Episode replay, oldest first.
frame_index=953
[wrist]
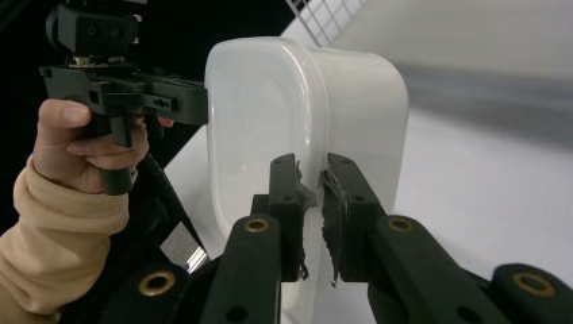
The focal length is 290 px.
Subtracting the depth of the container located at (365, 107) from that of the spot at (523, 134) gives eight centimetres.
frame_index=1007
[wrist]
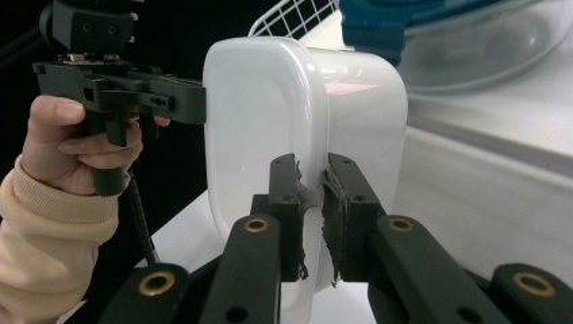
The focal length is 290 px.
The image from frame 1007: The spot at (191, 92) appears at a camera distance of nineteen centimetres.
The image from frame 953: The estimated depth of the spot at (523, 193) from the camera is nineteen centimetres.
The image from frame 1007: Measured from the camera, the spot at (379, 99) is fourteen centimetres away.
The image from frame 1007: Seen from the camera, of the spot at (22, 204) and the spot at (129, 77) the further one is the spot at (22, 204).
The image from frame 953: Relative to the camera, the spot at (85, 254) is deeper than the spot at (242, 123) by fourteen centimetres.
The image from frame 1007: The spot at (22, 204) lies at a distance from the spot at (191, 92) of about twenty-two centimetres.
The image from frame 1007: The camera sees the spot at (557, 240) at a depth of twenty-seven centimetres.
